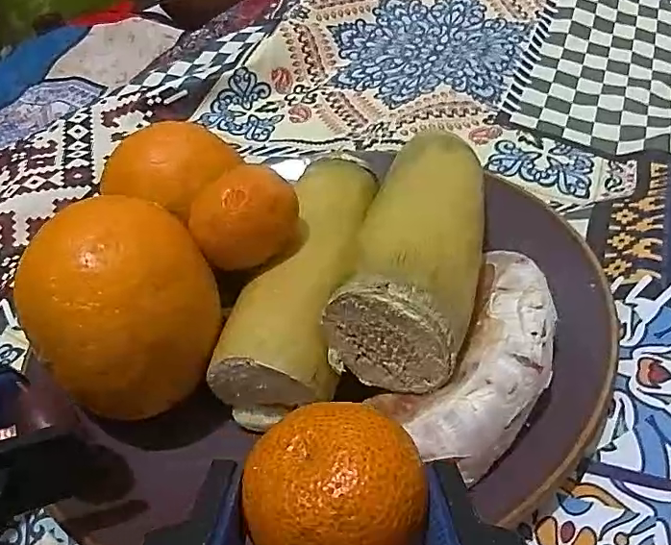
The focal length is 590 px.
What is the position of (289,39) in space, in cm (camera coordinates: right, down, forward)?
(-2.8, -14.6, 35.2)

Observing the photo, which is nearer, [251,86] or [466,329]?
[466,329]

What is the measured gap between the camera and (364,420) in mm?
109

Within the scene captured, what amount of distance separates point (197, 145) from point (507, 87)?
0.197m

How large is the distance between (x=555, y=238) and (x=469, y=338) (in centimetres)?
6.6

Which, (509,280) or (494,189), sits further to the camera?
(494,189)

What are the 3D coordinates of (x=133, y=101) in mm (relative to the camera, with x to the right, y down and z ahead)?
(-119, -104, 331)

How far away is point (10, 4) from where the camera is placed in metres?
1.217

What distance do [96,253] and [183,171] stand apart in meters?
0.051

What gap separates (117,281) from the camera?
0.467 feet

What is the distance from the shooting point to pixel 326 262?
0.174 m

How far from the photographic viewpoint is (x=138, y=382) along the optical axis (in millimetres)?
147

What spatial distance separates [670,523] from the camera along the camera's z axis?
124 mm

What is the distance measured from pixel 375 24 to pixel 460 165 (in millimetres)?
219

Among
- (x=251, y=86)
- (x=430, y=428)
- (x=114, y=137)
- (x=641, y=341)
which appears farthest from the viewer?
(x=251, y=86)

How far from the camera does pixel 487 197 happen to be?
8.42 inches

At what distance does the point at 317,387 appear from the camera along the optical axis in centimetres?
14.9

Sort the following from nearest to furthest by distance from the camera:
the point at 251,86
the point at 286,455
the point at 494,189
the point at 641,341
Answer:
the point at 286,455, the point at 641,341, the point at 494,189, the point at 251,86

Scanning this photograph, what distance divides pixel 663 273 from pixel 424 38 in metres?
0.237

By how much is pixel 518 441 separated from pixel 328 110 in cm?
23.3

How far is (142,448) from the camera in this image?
16.7 centimetres

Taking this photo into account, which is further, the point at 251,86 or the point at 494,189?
the point at 251,86

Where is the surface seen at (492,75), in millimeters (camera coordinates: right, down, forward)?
(89, -113, 318)
